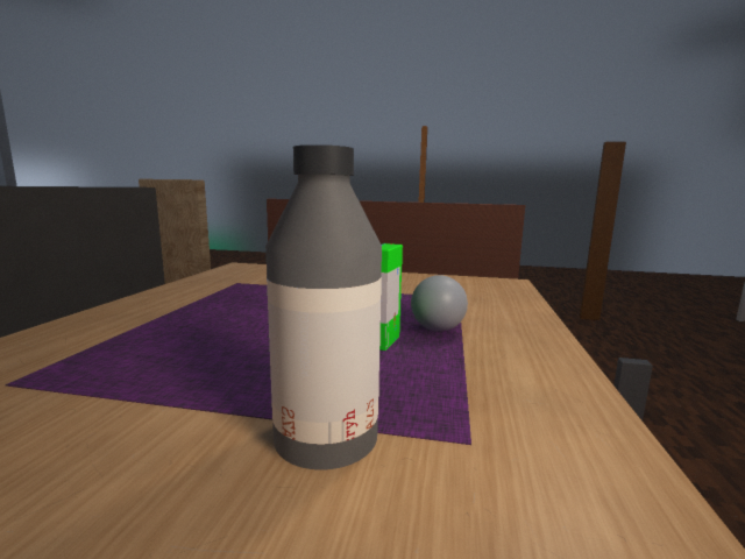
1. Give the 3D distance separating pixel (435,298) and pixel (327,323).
0.209 m
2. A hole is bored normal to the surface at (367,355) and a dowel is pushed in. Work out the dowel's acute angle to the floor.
0 deg
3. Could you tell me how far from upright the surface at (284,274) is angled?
0 deg
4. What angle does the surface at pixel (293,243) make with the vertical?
28 deg
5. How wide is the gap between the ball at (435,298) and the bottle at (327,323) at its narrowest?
0.147 m
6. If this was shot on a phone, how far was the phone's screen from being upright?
13 deg
